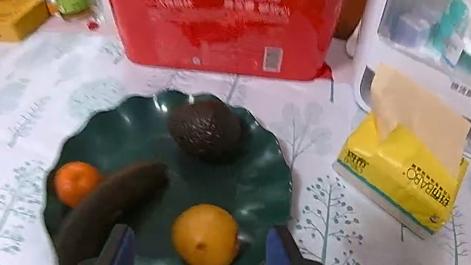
Give the 3D distance separating the dark avocado at x=205, y=129 and the dark green scalloped plate at x=252, y=186. Round it. 0.07 m
What would you say the width of the dark avocado at x=205, y=129 is? Round it. 0.06 m
